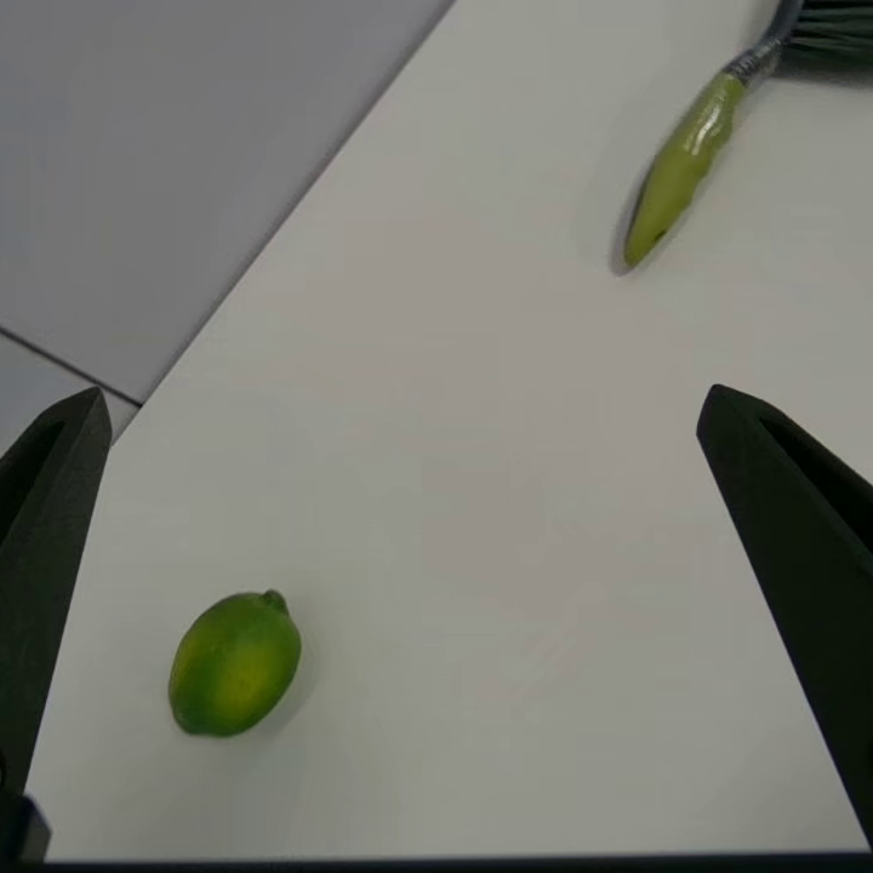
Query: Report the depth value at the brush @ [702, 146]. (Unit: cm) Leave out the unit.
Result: 43.4
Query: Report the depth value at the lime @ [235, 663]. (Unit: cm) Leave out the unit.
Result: 41.6
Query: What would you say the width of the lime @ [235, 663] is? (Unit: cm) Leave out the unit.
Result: 8.0
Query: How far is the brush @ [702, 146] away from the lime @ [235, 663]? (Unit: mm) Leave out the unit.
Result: 383
